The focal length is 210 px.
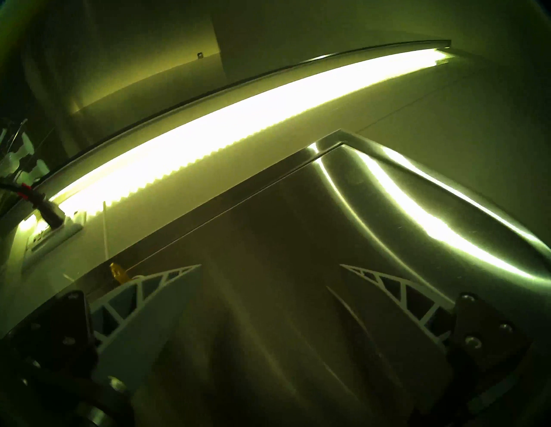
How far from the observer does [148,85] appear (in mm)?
740

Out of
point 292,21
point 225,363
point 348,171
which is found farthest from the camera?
point 292,21

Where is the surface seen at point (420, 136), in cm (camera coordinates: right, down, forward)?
(18.8, -9.3, 24.3)

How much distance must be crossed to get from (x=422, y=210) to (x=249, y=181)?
0.532ft

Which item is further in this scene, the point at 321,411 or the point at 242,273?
the point at 242,273

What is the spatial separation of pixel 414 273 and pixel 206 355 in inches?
5.44

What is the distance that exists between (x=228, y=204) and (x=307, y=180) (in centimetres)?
8.1

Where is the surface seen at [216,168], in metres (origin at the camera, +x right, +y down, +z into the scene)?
(-0.070, -0.052, 0.258)

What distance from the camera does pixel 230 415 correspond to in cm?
8.8

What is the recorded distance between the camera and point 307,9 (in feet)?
2.715

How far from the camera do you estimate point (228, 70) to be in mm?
867

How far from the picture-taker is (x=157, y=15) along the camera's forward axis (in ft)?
2.115

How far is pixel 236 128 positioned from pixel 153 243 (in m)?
0.230

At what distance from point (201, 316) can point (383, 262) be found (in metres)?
0.124

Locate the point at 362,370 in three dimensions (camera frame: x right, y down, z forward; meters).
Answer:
(0.047, 0.083, 0.095)

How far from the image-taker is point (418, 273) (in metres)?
0.125

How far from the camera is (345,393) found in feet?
0.298

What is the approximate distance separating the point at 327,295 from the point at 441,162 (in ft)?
0.659

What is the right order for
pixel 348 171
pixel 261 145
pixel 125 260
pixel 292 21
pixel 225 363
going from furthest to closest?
1. pixel 292 21
2. pixel 261 145
3. pixel 348 171
4. pixel 125 260
5. pixel 225 363

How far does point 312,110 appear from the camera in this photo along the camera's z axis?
0.336 metres

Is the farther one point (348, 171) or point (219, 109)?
point (219, 109)

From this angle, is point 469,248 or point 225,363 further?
point 469,248

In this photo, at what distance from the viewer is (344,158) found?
225 mm
